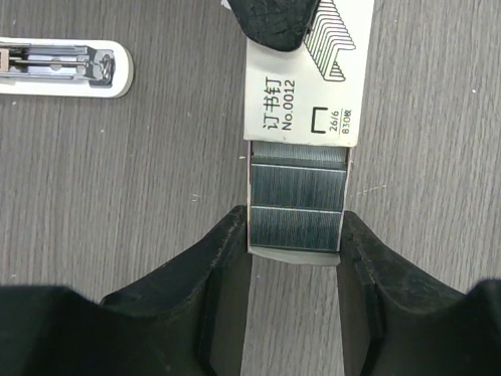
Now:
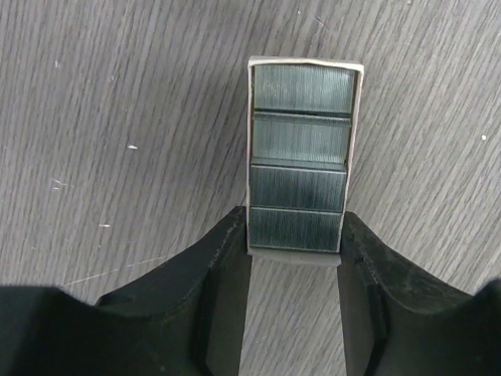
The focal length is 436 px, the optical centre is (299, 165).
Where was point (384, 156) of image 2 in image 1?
[410, 121]
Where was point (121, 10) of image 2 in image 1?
[223, 72]
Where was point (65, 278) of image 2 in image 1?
hidden
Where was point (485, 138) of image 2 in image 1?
[474, 91]
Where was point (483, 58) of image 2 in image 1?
[453, 41]
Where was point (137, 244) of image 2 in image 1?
hidden
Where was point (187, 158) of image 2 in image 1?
hidden
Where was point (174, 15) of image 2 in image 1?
hidden
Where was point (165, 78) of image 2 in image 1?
hidden
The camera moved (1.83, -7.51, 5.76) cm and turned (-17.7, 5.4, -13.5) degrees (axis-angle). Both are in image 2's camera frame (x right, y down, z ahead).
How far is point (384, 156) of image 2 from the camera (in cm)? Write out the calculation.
Same point in image 1: (410, 121)
Lens distortion: small
Without the rotation = (410, 121) rotated by (17.7, -5.4, 13.5) degrees = (398, 4)
Parallax in y = 4 - 156 = -152 px
Pixels from centre = 4 - 165 = -161 px
Depth = (focal length · move down - pixels from centre · move ahead) / parallax = (436 · (-7.51) - (-161) · 5.76) / (-152) = (-3274.36 - (-927.36)) / (-152) = -2347 / (-152) = 15.4 cm
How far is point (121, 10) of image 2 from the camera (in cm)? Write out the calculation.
Same point in image 1: (223, 72)
Lens distortion: small
Without the rotation = (223, 72) rotated by (17.7, -5.4, 13.5) degrees = (212, -111)
Parallax in y = -111 - 10 = -121 px
Pixels from centre = -111 - 165 = -276 px
Depth = (focal length · move down - pixels from centre · move ahead) / parallax = (436 · (-7.51) - (-276) · 5.76) / (-121) = (-3274.36 - (-1589.76)) / (-121) = -1684.6 / (-121) = 13.9 cm
